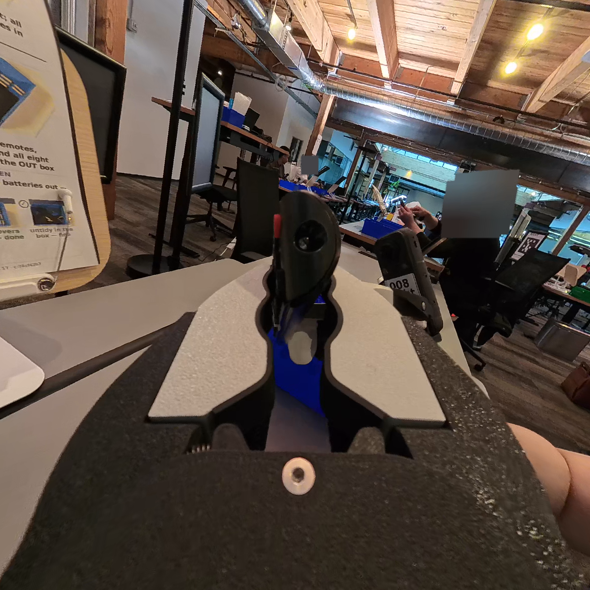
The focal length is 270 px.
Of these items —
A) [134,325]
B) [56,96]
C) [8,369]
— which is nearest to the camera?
[56,96]

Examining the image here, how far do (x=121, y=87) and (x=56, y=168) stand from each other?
2.208 feet

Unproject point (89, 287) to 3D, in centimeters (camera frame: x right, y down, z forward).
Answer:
(-122.1, -4.7, 167.5)

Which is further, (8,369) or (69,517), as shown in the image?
(8,369)

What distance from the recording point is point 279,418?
37.9 cm

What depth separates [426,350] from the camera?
0.08 m

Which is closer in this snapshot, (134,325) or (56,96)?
(56,96)

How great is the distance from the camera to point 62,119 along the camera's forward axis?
0.846 ft

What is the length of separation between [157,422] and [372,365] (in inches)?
2.15

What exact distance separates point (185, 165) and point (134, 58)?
3.18 m

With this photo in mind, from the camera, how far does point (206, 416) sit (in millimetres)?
64

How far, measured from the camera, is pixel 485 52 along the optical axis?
150.11 inches

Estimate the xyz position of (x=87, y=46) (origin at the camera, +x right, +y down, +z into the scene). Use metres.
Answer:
(-0.456, -0.551, 0.596)

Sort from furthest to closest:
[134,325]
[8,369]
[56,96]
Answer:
[134,325]
[8,369]
[56,96]

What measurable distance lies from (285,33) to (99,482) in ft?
18.98

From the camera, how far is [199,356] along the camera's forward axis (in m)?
0.08

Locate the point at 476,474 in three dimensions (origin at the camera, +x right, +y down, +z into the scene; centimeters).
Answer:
(3.6, 3.5, 5.4)

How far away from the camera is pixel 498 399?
2.02 metres

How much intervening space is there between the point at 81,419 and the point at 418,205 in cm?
239.5

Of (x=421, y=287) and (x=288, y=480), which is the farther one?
(x=421, y=287)

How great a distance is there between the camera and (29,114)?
0.777ft

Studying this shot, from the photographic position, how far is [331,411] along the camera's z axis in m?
0.08

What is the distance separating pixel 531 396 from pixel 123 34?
4434 millimetres
